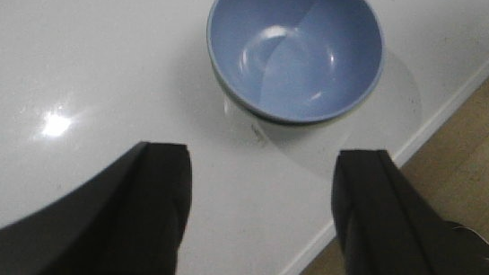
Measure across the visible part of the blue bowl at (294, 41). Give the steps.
Actual size ≈ 13.3 cm
Edge pixels: (206, 43), (383, 43)
Apparent size = 383 - 206 = 177 px
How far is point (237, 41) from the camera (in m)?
0.365
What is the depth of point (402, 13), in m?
0.416
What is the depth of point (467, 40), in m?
0.403
